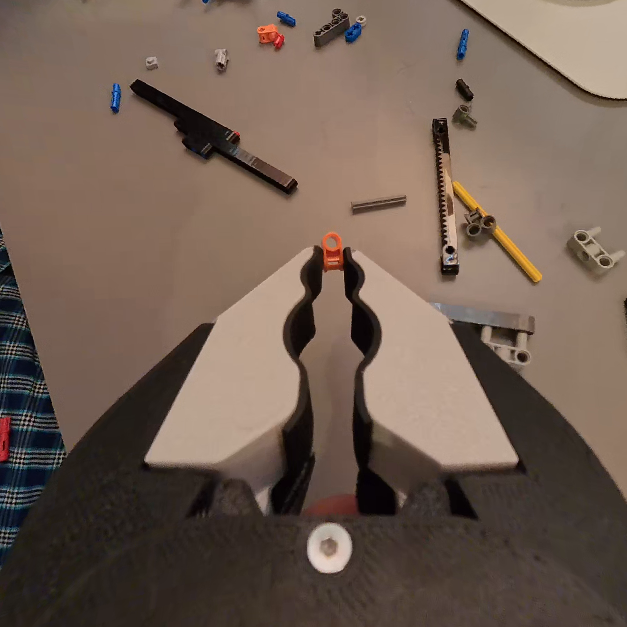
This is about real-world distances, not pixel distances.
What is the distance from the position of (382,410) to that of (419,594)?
31 mm

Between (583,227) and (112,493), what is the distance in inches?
8.98

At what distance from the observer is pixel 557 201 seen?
19.6cm

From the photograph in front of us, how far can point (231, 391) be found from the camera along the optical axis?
78 millimetres

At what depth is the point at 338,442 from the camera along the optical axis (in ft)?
0.586

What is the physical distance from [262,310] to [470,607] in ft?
0.235

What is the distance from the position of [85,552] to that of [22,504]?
0.751 ft

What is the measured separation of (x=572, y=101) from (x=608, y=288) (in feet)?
0.407

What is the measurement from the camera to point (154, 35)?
0.296m

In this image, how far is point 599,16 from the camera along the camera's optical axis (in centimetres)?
22.7

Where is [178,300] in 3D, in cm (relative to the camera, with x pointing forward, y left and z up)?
(21.6, 7.5, 0.8)

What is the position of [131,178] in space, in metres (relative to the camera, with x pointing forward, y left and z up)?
(0.251, 0.119, 0.090)

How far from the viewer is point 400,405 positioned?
0.074m

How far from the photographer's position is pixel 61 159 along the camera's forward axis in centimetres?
26.6

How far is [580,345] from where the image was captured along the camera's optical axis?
172 mm

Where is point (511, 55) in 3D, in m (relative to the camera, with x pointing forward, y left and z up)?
(0.233, -0.133, 0.172)

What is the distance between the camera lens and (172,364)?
8.6cm
